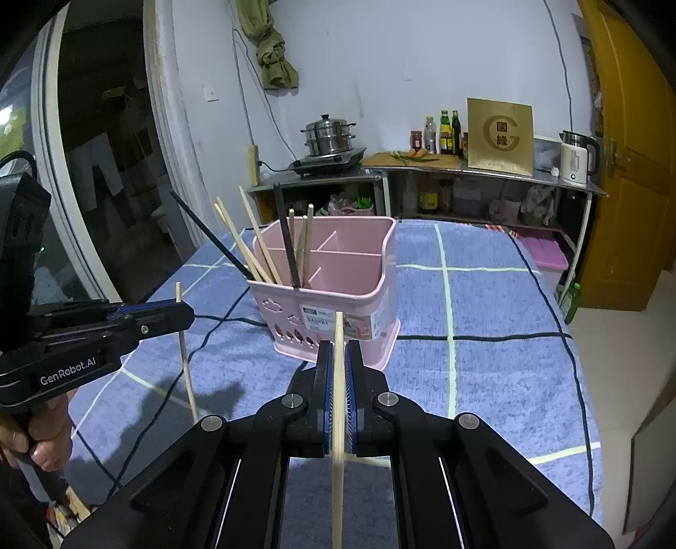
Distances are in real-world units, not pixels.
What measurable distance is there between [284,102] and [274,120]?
0.594 ft

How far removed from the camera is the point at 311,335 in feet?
0.894

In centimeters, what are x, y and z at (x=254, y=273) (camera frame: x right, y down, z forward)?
(-8.6, -1.1, 26.4)

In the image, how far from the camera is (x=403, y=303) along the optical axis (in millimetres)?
353

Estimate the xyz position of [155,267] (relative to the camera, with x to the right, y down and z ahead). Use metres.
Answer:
(-1.990, -0.181, 2.357)

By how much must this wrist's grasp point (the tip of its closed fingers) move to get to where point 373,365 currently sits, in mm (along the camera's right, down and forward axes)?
(38, 50, 136)

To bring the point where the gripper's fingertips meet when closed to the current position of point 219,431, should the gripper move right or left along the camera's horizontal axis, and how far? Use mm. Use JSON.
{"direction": "left", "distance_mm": 34}

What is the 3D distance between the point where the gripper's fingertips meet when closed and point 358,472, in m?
0.138

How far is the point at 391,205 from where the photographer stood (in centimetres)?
116.2

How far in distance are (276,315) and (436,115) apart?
145.1 cm

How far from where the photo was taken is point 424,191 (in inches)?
52.20

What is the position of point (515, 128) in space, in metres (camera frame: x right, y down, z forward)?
(0.706, -0.612, 0.700)

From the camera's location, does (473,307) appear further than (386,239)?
Yes

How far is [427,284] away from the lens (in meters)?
0.374

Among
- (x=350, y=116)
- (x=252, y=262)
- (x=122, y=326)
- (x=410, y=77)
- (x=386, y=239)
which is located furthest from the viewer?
(x=350, y=116)

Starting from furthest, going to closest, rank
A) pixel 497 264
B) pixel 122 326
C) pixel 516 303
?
pixel 497 264, pixel 516 303, pixel 122 326

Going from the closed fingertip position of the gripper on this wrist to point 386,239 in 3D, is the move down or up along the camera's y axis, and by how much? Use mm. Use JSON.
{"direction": "up", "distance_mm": 75}

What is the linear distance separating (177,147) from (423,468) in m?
1.359

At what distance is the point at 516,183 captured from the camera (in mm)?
1100

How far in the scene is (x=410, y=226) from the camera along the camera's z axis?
520 mm

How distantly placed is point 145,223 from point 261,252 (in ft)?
11.786

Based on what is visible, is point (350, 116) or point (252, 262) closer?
point (252, 262)

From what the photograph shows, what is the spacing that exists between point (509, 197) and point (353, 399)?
60.64 inches

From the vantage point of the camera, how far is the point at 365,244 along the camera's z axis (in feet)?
0.932

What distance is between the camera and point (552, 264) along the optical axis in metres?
0.925

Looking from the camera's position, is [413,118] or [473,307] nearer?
[473,307]

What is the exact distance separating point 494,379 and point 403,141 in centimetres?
146.0
